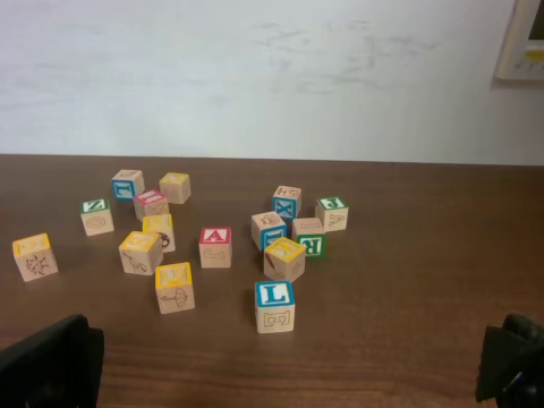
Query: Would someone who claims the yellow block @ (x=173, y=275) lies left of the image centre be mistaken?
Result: no
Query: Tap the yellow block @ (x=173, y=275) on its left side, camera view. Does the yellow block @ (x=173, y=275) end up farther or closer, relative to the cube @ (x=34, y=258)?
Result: farther
